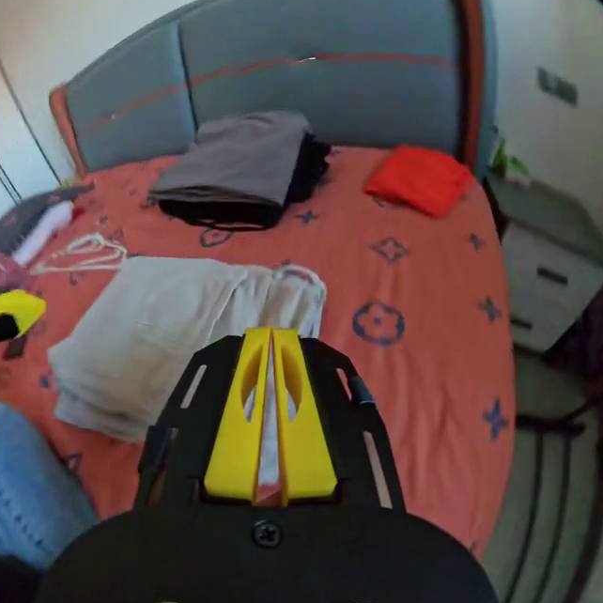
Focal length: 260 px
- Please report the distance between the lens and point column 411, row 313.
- 35.2 centimeters.
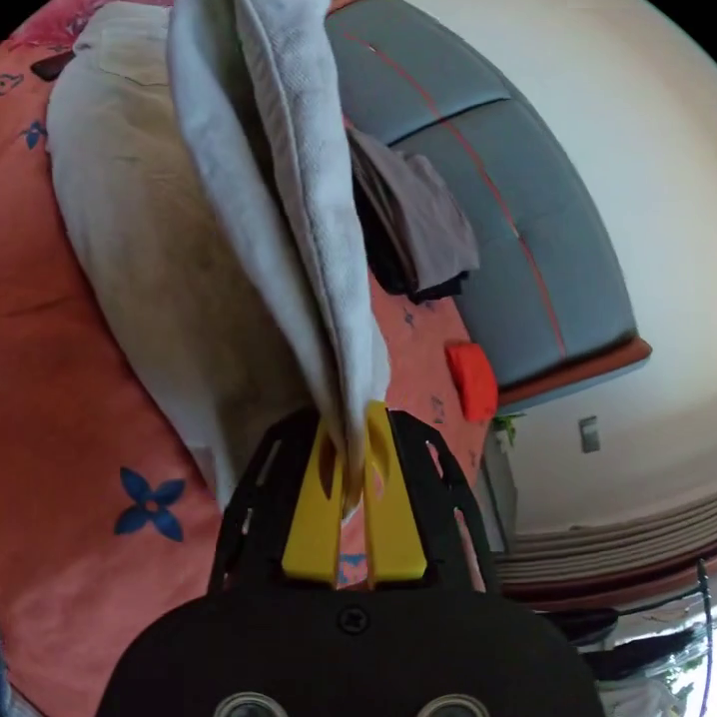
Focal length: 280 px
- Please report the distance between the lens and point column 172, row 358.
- 14.4 centimeters.
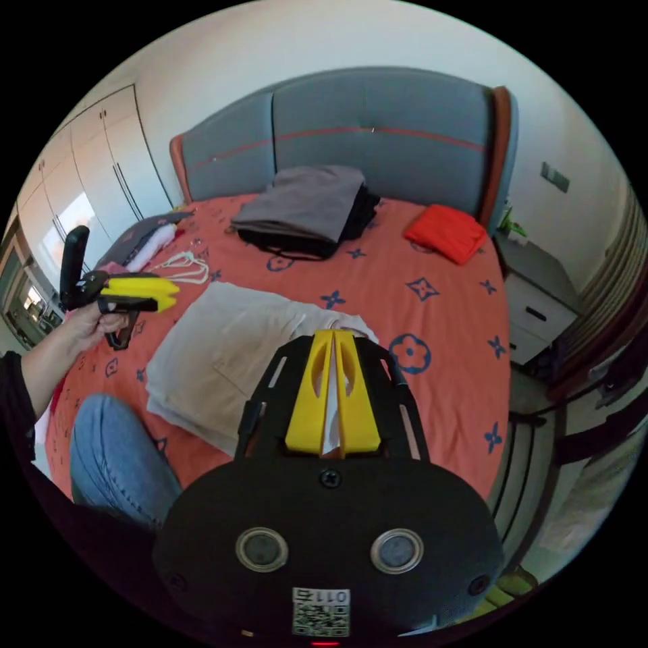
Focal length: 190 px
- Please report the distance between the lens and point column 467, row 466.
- 17.4 centimeters.
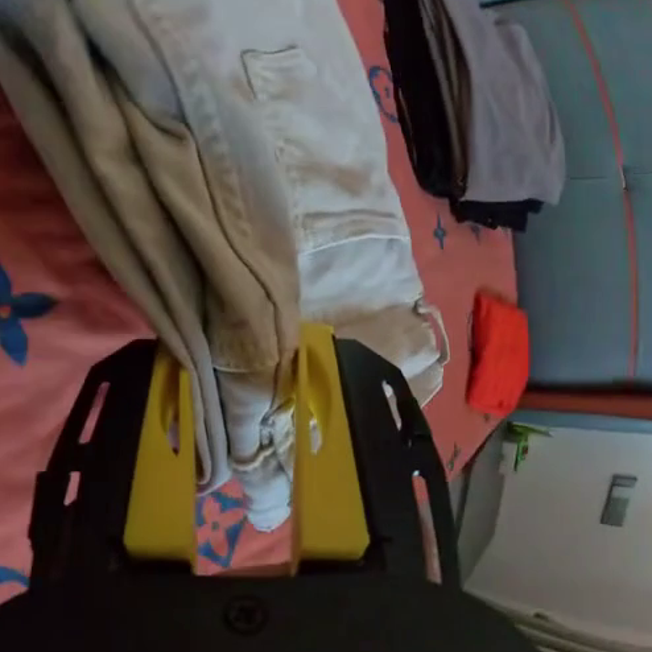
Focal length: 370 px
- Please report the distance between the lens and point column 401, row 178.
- 40.4 centimeters.
